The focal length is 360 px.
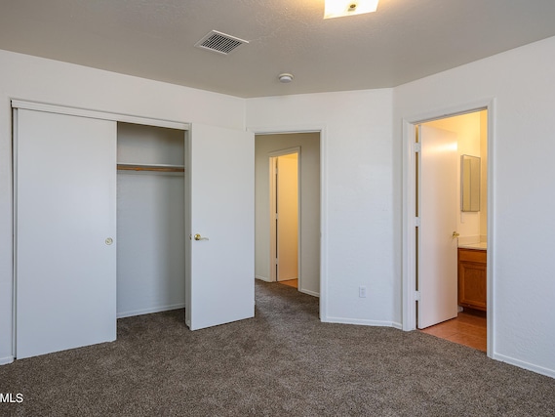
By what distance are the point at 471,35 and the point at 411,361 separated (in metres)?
2.42

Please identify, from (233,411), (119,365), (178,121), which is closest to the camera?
(233,411)

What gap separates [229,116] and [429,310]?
2.89 metres

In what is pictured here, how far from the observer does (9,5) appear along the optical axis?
212cm

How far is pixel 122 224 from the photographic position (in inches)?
152

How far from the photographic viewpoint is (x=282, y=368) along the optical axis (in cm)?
267

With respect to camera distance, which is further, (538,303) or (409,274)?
(409,274)

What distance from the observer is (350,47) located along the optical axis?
2.74 metres

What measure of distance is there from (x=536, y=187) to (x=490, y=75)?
96cm

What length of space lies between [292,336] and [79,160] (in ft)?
7.99

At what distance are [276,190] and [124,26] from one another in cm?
366

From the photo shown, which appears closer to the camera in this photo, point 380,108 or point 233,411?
point 233,411

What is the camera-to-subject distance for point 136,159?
12.8 feet

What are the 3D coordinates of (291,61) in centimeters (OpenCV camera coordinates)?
(11, -121, 298)

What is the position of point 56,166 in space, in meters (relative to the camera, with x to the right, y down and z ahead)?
(-1.83, -0.35, 2.91)

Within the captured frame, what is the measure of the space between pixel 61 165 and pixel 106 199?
44 cm

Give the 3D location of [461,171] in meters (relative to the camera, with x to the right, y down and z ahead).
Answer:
(2.15, -0.43, 4.31)

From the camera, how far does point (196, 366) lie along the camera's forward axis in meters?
2.68

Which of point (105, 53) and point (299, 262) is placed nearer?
point (105, 53)

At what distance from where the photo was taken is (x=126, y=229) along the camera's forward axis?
3.88 metres

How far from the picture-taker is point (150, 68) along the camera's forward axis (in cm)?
311

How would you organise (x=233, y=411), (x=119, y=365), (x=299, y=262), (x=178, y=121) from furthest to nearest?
(x=299, y=262), (x=178, y=121), (x=119, y=365), (x=233, y=411)

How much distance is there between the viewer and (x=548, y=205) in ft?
8.73
